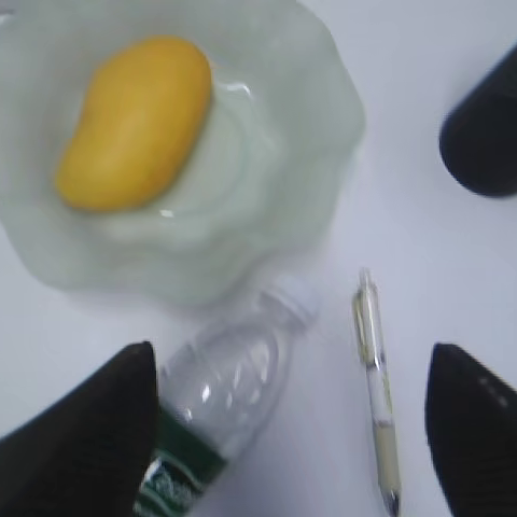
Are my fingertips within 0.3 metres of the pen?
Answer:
Yes
